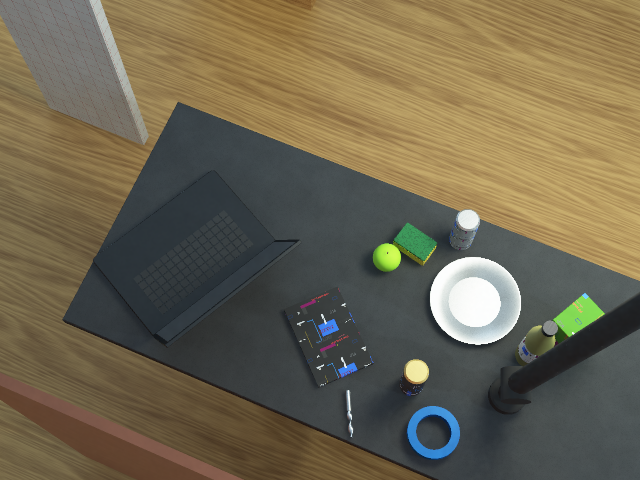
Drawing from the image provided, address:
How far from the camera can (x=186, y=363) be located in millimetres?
2270

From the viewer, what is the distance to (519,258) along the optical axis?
235.5 centimetres

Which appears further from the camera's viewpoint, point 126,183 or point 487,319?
point 126,183

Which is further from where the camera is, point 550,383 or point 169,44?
point 169,44

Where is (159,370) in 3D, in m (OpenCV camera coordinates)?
(-0.478, 0.389, 3.032)

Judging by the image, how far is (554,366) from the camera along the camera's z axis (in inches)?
74.21

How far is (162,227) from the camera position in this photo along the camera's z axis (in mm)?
2368

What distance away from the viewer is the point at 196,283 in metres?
2.320

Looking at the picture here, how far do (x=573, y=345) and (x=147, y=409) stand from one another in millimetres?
1570

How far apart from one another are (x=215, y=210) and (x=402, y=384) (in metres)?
0.599

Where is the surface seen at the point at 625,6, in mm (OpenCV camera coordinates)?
(1040, -795, 3466)

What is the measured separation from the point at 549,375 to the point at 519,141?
1.489m

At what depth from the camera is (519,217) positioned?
3.201 m

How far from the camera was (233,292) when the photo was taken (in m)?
2.109

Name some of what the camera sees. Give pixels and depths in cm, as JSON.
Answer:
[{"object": "can", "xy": [464, 229], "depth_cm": 223.9}, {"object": "sponge", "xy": [415, 244], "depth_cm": 232.7}]

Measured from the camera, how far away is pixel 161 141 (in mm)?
2457

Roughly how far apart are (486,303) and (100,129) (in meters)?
1.558
